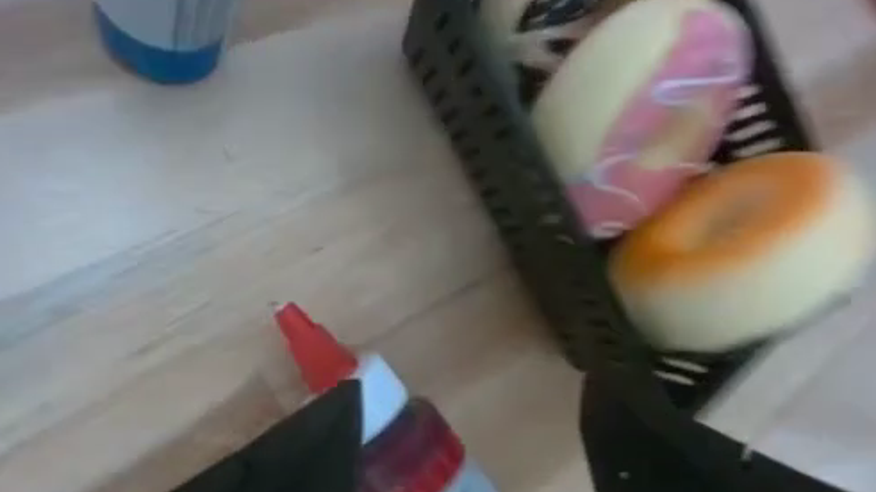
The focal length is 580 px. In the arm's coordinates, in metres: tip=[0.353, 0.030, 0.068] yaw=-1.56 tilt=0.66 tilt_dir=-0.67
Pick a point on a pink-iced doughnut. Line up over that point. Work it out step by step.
Pink-iced doughnut: pixel (648, 81)
Where the gripper would land: (383, 396)
Error right in the picture ≈ 0.056 m
Error up in the picture ≈ 0.081 m
Picture right, in the arm's axes = (cos(yaw), sin(yaw)) = (cos(-1.56), sin(-1.56)) = (0.011, -1.000)
Picture up, in the arm's axes = (-sin(yaw), cos(yaw)) = (1.000, 0.011)
Move = error right × picture right + error up × picture up = 0.056 × (0.011, -1.000) + 0.081 × (1.000, 0.011) = (0.082, -0.055) m
Goal = tip + move = (0.353, 0.030) + (0.082, -0.055) = (0.435, -0.025) m
Length of the move = √(0.082² + (-0.055)²) = 0.099 m
Lined up to begin with (within 0.02 m)? 0.099 ≥ 0.02, so no
